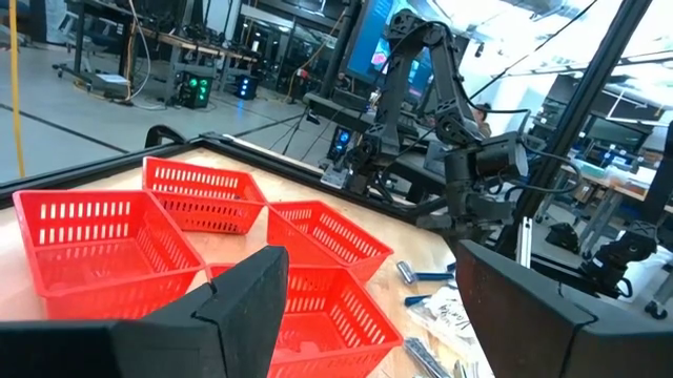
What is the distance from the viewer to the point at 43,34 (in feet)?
11.860

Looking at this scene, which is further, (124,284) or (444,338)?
(444,338)

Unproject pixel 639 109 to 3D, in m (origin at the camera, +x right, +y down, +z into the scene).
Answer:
(3.457, -0.966, 3.877)

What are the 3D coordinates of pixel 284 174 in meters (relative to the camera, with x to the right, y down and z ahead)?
(-0.124, -0.042, 0.772)

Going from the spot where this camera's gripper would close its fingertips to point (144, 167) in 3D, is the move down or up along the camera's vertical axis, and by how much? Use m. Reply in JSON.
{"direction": "up", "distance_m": 0.053}

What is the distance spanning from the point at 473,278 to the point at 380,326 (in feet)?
0.807

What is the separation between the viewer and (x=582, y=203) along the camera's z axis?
12.281ft

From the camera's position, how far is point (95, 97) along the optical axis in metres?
3.223

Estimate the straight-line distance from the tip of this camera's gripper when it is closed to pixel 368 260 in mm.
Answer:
311

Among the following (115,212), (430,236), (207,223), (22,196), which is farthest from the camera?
(430,236)

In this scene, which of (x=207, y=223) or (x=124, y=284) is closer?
(x=124, y=284)

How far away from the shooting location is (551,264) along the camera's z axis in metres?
0.800

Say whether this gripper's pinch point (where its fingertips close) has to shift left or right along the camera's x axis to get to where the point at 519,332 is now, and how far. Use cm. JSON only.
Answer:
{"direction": "right", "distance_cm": 2.9}

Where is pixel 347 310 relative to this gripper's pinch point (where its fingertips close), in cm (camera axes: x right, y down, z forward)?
(-0.2, 10.4, 24.9)

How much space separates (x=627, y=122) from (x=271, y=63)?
4.378m

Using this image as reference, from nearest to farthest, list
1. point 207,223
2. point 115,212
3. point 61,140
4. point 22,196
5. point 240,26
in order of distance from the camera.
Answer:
1. point 22,196
2. point 115,212
3. point 207,223
4. point 61,140
5. point 240,26

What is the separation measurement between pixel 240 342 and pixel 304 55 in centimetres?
484.5

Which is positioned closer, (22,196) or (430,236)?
(22,196)

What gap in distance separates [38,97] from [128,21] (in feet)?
4.239

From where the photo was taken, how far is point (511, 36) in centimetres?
390.8

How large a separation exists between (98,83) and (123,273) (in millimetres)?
3869

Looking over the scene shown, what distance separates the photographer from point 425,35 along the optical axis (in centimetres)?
64.4

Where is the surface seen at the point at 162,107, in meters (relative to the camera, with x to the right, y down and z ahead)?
(-1.897, -0.923, 3.630)

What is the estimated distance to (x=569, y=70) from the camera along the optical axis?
137.68 inches

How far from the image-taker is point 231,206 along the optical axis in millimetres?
444

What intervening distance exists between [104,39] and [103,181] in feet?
13.444

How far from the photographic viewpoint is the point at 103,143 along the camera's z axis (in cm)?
235.6
